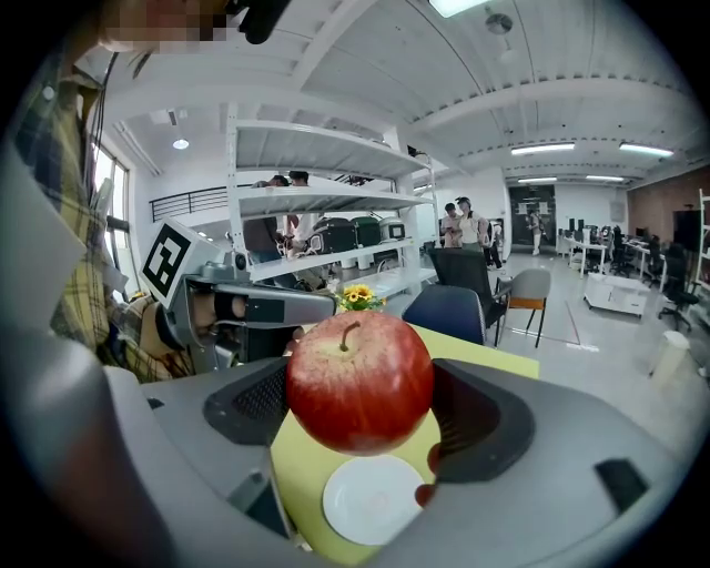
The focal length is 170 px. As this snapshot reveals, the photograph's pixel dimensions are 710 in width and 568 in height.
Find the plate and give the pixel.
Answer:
[375, 499]

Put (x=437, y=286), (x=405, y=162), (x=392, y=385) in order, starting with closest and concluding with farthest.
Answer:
(x=392, y=385)
(x=437, y=286)
(x=405, y=162)

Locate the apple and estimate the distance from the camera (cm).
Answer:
(358, 381), 6.1 cm

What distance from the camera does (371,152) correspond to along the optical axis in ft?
4.169

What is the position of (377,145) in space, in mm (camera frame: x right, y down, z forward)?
(155, -1105, 1174)

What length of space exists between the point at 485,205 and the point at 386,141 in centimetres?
403.7

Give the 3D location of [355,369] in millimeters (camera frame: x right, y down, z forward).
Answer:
(-1, 38, 64)

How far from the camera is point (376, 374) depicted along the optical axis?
0.062m

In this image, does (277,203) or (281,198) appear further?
(277,203)

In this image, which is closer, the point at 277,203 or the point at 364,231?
the point at 277,203

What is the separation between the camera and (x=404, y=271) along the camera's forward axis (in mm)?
2155

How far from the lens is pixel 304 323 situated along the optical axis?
14.2 cm

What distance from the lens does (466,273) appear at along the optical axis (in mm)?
1024

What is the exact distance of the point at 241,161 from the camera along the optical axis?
98.3 centimetres

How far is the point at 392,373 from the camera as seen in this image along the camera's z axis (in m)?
0.063

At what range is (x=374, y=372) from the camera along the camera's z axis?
0.063 m

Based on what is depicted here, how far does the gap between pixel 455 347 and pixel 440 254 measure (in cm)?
83.7

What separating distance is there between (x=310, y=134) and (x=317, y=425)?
133.1 cm

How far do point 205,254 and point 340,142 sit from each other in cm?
134.3
